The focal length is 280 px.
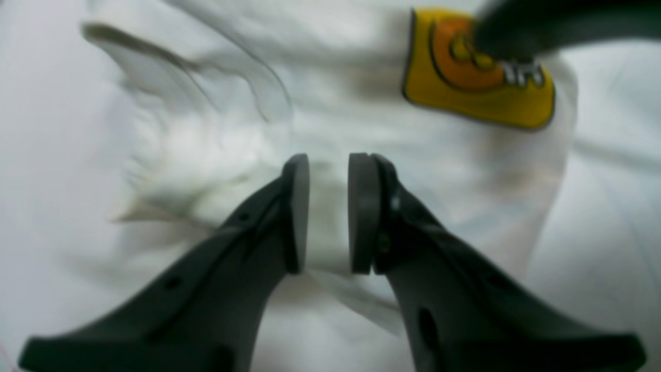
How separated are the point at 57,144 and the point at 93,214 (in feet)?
0.245

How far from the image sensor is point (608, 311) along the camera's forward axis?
0.160 meters

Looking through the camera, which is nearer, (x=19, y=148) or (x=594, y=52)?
(x=594, y=52)

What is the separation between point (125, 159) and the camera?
22.0 centimetres

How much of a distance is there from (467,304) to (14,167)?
0.382 meters

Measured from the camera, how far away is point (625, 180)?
160mm

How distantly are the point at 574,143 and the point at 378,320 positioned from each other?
0.160 metres

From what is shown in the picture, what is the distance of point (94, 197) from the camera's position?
0.227 m

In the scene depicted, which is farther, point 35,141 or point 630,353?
point 35,141

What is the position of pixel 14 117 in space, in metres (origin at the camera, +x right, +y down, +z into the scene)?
(-0.300, -0.067, 0.255)

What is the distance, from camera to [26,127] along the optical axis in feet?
0.820

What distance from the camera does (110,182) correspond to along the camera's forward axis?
223mm

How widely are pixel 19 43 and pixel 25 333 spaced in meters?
0.266

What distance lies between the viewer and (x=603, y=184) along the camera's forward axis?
162 millimetres

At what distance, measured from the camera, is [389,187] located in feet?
0.295

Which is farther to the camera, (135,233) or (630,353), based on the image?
(135,233)

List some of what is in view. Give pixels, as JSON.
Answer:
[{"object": "graphic", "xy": [465, 93]}]

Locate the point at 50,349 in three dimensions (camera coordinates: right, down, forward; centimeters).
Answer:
(-4.3, 2.4, 4.1)
